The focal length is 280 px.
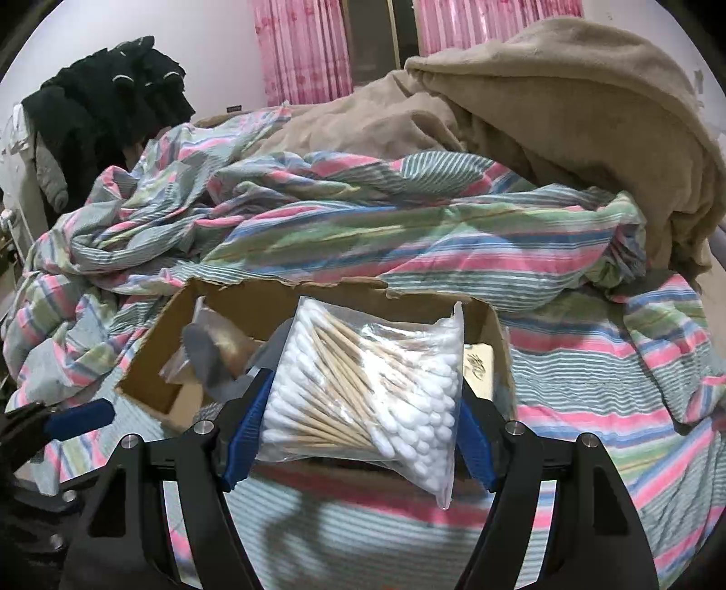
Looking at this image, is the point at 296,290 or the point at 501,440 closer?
the point at 501,440

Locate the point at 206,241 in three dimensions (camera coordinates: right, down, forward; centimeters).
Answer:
(-21.1, -7.7, 34.0)

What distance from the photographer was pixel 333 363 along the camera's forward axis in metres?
0.10

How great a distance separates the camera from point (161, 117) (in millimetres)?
1022

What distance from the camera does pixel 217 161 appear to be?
0.34 metres

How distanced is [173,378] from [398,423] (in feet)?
0.52

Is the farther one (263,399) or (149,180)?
(149,180)

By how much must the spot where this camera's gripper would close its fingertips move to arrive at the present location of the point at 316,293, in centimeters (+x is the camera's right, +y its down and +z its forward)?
(-3.2, -4.0, 7.5)

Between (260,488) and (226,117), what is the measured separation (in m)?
0.77

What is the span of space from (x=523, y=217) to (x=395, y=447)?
18.2 centimetres

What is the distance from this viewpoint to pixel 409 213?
244 millimetres

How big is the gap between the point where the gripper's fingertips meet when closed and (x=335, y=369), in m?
0.03

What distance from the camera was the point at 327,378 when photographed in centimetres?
10.2

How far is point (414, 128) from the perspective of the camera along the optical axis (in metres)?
0.25

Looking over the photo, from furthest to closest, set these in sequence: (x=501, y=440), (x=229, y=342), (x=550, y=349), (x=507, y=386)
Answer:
(x=550, y=349) > (x=229, y=342) > (x=507, y=386) > (x=501, y=440)

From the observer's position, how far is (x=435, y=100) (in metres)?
0.26

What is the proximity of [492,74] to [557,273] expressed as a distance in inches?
7.63

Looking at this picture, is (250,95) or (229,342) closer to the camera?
(229,342)

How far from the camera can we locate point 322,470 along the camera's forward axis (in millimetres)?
159

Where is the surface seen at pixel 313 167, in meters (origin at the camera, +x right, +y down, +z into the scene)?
(-0.045, -0.130, 0.257)

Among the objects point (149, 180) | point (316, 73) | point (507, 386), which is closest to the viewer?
point (507, 386)

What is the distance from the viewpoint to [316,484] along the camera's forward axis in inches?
6.00

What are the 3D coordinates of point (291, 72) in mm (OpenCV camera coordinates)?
(-621, -2086, 1921)

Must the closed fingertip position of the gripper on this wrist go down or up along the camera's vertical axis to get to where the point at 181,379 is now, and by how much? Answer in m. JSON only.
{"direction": "down", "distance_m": 0.020}

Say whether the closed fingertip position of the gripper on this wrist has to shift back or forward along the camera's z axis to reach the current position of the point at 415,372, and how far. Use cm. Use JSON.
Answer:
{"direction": "back", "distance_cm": 3.0}

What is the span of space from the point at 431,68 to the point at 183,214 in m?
0.40

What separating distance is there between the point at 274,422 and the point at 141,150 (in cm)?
172.4
